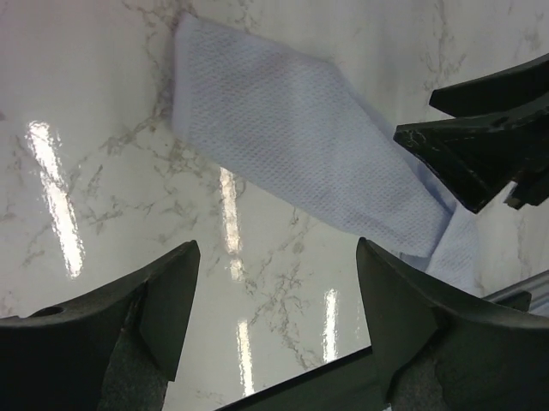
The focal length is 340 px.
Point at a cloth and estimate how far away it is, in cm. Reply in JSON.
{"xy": [271, 111], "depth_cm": 28.2}
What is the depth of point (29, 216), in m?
0.23
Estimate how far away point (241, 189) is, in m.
0.30
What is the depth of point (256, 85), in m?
0.28
